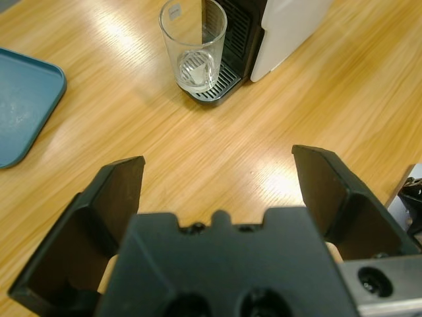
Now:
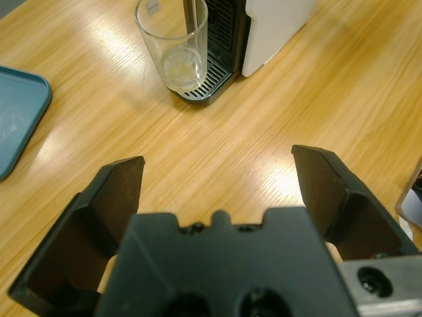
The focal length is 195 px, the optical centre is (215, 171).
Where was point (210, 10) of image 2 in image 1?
[228, 20]
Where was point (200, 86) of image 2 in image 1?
[211, 88]
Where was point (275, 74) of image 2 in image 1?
[281, 81]
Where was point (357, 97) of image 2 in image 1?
[354, 108]
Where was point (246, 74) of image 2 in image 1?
[254, 79]
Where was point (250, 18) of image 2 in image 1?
[264, 30]
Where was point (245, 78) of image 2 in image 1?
[253, 83]
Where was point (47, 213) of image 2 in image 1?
[59, 199]
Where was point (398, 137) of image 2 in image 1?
[389, 148]
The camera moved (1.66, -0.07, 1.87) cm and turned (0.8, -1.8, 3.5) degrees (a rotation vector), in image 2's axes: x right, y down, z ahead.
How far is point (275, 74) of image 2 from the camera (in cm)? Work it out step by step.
Match in image 1: (281, 81)
Lens distortion: small
Without the rotation = (281, 81) rotated by (-0.8, 1.8, -3.5) degrees = (282, 79)
Parallax in x = 282 − 275 = 7 px, too small to triangulate
Estimated depth ≈ 30.7 cm
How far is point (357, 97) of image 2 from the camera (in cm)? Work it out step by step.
Match in image 1: (354, 108)
Lens distortion: small
Without the rotation = (354, 108) rotated by (-0.8, 1.8, -3.5) degrees = (359, 101)
Parallax in y = 101 − 97 = 4 px, too small to triangulate
Estimated depth ≈ 30.0 cm
